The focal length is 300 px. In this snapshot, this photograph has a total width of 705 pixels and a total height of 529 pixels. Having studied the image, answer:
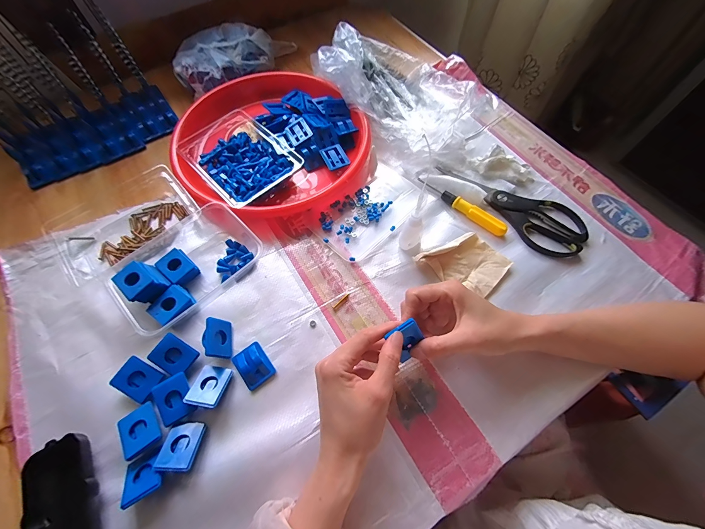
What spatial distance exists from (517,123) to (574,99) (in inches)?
51.19

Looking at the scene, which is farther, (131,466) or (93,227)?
(93,227)

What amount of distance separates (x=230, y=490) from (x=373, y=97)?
54.5cm

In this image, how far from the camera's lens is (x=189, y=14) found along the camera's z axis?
1.909ft

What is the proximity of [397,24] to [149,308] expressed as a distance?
727mm

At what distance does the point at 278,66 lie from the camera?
607mm

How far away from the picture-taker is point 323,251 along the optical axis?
1.355 feet

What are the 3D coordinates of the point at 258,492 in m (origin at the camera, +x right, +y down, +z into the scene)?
(-0.092, 0.223, 0.294)

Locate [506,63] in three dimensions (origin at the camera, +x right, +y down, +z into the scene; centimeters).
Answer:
(55.5, -72.5, 108.5)

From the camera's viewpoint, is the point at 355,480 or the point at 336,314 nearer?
the point at 355,480

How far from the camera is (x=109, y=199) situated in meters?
0.46

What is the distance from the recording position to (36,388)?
1.115 ft

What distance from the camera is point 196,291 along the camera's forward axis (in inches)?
15.48

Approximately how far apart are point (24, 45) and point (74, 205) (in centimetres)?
23.4

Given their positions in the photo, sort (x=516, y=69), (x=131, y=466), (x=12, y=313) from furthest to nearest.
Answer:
(x=516, y=69), (x=12, y=313), (x=131, y=466)

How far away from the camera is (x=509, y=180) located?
0.46 metres

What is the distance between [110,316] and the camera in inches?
14.74

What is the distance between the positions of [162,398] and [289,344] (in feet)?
0.46

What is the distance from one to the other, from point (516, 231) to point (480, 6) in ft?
3.00

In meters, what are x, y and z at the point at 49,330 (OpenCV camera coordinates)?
(-0.370, 0.080, 0.369)

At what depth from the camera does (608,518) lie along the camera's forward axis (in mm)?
263

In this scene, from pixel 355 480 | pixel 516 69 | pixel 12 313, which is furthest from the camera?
pixel 516 69

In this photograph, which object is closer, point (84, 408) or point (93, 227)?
point (84, 408)
